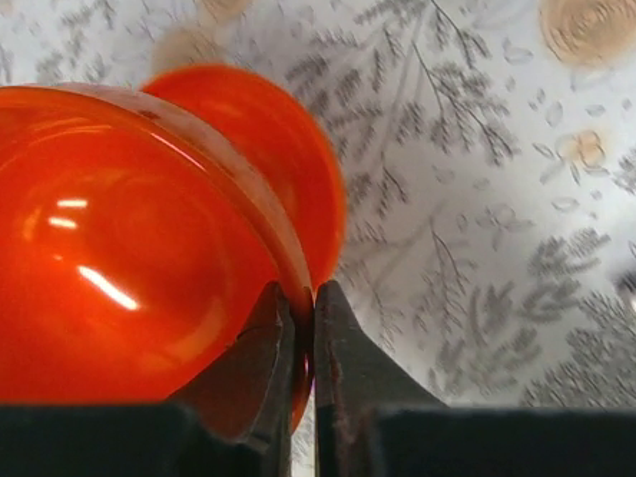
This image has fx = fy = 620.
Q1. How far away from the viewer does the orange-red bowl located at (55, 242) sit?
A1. 17.7 cm.

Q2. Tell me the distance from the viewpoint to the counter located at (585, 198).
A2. 24.7 cm.

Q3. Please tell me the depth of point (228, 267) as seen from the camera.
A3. 17.7 cm.

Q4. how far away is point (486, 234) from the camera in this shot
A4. 26.3 cm.

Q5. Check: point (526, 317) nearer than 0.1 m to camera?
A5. No.

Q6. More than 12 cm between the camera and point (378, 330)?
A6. Yes.

